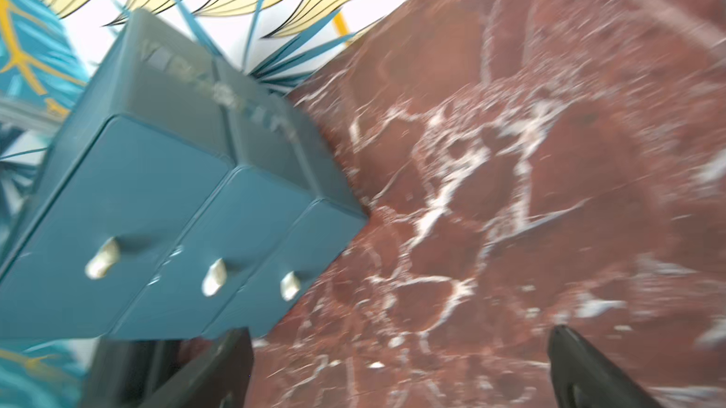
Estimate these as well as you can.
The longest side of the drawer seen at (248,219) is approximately 17.1 cm.
